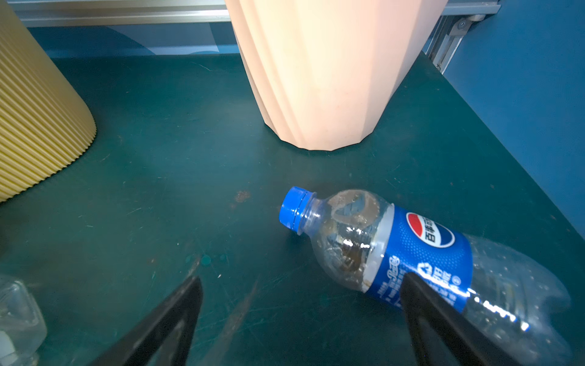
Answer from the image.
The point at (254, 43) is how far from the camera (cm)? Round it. Depth: 15 centimetres.
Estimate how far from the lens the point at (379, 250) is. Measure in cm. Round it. The point at (379, 250) sits about 12 centimetres away.
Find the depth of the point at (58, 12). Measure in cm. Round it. The depth is 28 centimetres.
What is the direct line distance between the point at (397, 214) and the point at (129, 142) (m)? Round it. That's roughly 0.30 metres.
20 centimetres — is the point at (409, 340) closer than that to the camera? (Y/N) Y
